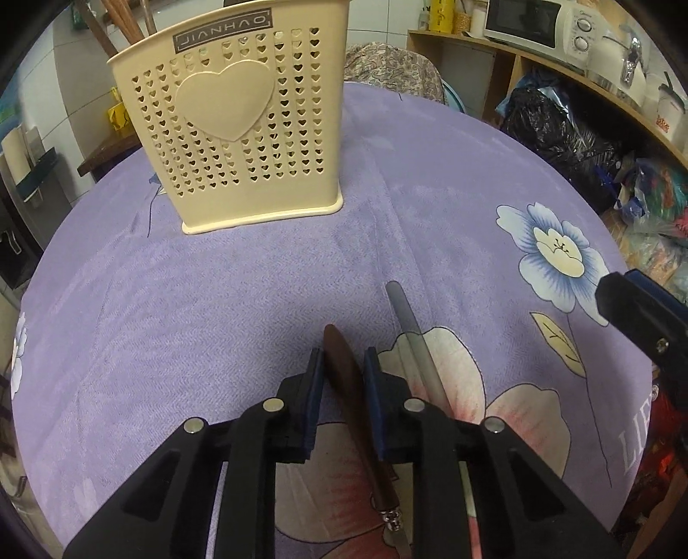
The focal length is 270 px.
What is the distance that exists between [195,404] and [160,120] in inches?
6.40

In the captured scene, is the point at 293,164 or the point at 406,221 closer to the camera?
the point at 293,164

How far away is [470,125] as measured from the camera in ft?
1.065

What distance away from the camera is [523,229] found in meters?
0.188

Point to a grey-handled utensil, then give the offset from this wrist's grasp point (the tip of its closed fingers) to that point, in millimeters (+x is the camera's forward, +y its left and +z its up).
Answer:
(409,336), offset (6, -35, 10)

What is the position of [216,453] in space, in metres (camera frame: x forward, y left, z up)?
(0.062, 0.039, -0.050)

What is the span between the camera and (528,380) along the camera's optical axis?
118mm

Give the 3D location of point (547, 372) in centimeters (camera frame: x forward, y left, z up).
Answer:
(11.9, -12.4, -5.1)

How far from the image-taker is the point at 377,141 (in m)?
0.263

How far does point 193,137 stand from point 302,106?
69 mm

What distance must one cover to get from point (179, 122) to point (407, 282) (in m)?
0.170

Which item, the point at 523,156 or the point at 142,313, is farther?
the point at 523,156

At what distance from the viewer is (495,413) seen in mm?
110

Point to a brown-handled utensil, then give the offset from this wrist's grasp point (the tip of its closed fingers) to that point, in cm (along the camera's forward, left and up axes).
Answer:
(351, 387), offset (-1.8, -0.3, -1.0)

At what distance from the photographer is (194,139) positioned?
12.2 centimetres

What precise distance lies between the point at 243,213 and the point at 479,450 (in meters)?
0.196

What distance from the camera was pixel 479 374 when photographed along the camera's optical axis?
12.3cm

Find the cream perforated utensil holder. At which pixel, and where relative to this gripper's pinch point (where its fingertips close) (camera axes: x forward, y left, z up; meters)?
(241, 129), offset (-0.006, 0.059, 0.127)

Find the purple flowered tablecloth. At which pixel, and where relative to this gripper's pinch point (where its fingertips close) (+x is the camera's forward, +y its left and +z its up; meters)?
(215,301), offset (0.017, 0.078, 0.027)

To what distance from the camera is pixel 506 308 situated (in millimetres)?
145
